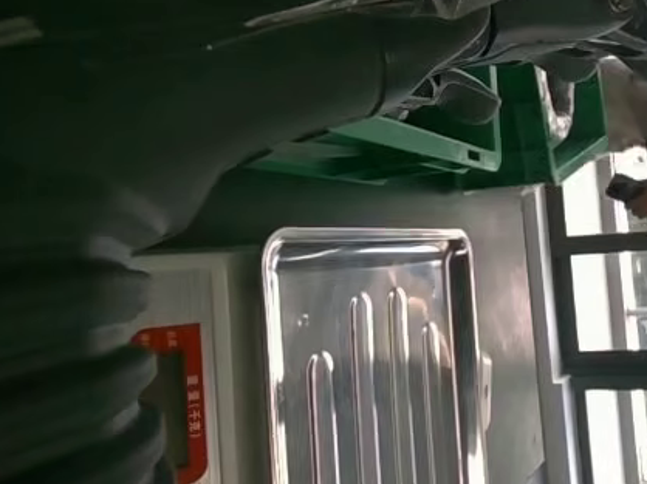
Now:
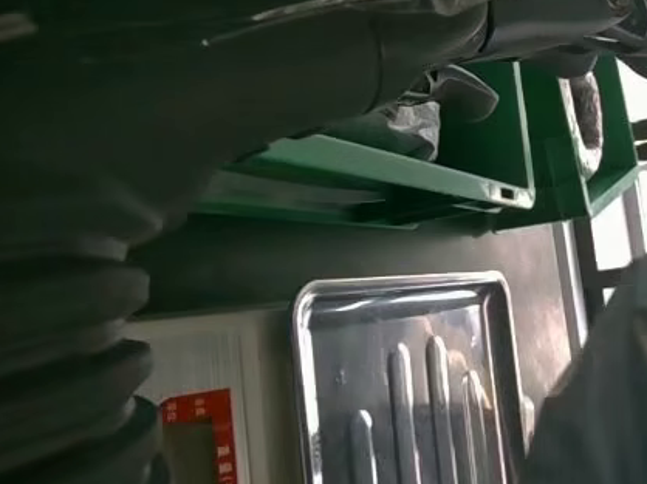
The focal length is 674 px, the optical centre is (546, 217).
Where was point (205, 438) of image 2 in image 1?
[175, 368]
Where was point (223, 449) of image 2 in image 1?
[192, 378]
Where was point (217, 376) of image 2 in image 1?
[189, 311]
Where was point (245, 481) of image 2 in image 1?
[212, 411]
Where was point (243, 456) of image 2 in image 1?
[211, 387]
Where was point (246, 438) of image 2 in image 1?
[214, 371]
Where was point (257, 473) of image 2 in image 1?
[223, 402]
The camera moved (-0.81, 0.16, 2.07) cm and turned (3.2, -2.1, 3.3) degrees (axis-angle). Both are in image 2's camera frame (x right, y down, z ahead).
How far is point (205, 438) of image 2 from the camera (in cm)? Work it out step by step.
Same point in image 1: (175, 368)
Lens distortion: small
With the camera's turn undone = (175, 368) rotated by (-3.2, 2.1, -3.3) degrees = (212, 425)
Parallax in y = 425 - 438 = -13 px
Pixels from centre = 425 - 217 = 208 px
Depth = (focal length * move down - pixels from centre * move ahead) / parallax = (674 * 0.16 - 208 * 2.07) / (-13) = (107.84 - 430.56) / (-13) = -322.72 / (-13) = 24.8 cm
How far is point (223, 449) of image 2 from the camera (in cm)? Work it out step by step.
Same point in image 1: (192, 378)
Lens distortion: small
With the camera's turn undone = (192, 378) rotated by (-3.2, 2.1, -3.3) degrees = (228, 435)
Parallax in y = 435 - 449 = -14 px
Pixels from centre = 435 - 217 = 218 px
Depth = (focal length * move down - pixels from centre * move ahead) / parallax = (674 * 0.16 - 218 * 2.07) / (-14) = (107.84 - 451.26) / (-14) = -343.42 / (-14) = 24.5 cm
